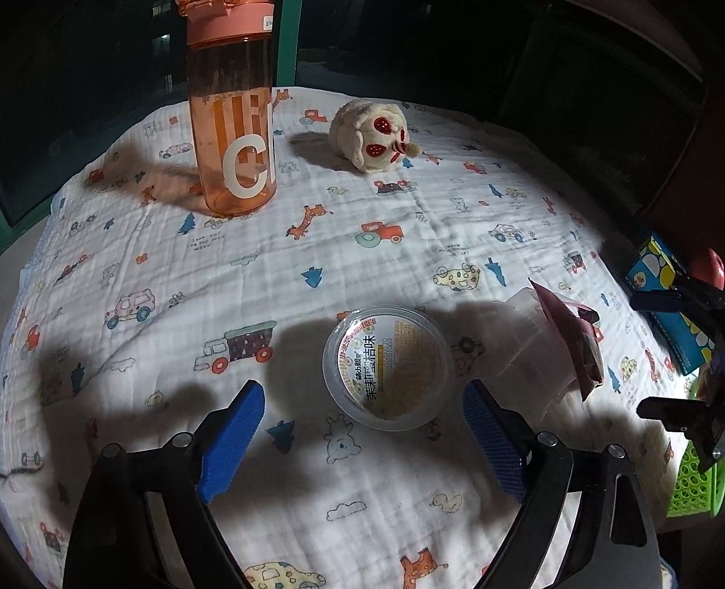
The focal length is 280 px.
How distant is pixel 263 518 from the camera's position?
11.0cm

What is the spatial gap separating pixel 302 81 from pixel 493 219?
37.4 cm

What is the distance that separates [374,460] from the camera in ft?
0.452

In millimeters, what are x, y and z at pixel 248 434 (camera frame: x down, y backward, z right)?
(49, -95, -45)

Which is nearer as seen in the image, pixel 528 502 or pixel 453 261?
pixel 528 502

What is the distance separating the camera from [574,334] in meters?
0.130

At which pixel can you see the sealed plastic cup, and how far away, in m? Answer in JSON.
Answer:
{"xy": [389, 368], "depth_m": 0.148}

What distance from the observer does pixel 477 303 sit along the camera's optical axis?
0.690 feet

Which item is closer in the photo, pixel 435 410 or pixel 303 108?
pixel 435 410

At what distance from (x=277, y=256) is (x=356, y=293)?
6.9cm

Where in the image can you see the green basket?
[691,485]

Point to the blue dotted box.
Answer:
(648, 273)

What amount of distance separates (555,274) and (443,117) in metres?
0.417

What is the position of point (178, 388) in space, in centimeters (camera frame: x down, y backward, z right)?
(5.0, -14.0, -11.3)

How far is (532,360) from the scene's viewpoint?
6.12 inches

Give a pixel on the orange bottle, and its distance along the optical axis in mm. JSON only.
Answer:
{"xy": [232, 118], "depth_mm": 156}

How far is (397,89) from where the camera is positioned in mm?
423

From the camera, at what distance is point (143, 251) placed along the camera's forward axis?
0.192 m

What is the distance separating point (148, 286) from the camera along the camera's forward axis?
6.89 inches

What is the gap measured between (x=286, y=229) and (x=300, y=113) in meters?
0.270

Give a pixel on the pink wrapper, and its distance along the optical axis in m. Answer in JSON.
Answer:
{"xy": [573, 338], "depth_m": 0.128}

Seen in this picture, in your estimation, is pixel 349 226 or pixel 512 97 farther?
pixel 512 97

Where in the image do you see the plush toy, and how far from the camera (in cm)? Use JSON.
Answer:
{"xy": [373, 136], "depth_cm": 24.8}
